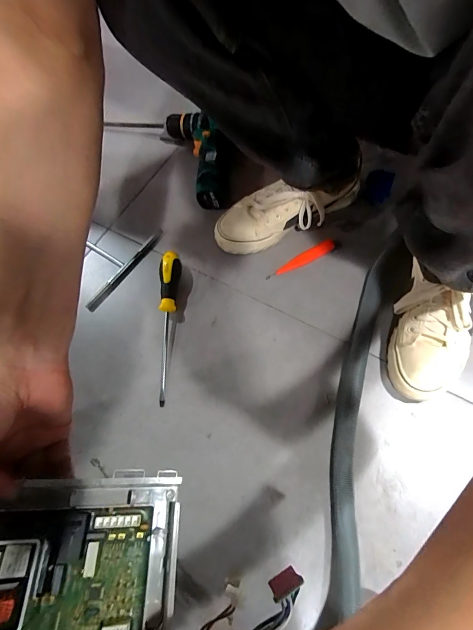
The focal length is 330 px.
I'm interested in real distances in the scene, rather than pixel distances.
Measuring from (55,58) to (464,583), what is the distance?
0.39 meters

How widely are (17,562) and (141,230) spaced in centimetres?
49.5

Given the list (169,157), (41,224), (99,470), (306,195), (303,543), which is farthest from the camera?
(169,157)

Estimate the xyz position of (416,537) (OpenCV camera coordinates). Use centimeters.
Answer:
(22.0, 27.2, 37.6)

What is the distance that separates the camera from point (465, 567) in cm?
14.0

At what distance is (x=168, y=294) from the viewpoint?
1.769 ft

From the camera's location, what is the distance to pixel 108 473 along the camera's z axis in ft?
1.47

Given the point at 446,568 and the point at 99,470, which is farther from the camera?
the point at 99,470

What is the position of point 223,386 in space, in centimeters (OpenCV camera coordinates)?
(-1.9, 10.6, 48.5)

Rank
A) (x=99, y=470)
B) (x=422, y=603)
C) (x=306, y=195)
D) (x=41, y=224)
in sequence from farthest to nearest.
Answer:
(x=306, y=195), (x=99, y=470), (x=41, y=224), (x=422, y=603)

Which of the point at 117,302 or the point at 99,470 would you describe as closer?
the point at 99,470

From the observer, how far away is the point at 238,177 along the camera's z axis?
24.65 inches

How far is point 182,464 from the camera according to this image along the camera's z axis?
1.455 feet

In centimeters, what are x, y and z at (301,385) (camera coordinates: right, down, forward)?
(9.6, 10.3, 47.3)

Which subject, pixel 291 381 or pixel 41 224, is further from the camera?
pixel 291 381

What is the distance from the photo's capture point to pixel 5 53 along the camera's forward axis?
0.784 ft

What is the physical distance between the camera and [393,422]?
0.43 m

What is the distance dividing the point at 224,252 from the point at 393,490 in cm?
43.8

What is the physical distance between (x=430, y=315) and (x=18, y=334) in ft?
1.48

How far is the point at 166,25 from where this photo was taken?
240mm

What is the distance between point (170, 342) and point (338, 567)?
1.202 ft

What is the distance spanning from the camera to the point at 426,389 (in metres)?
0.41

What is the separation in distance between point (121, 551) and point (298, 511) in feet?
0.78
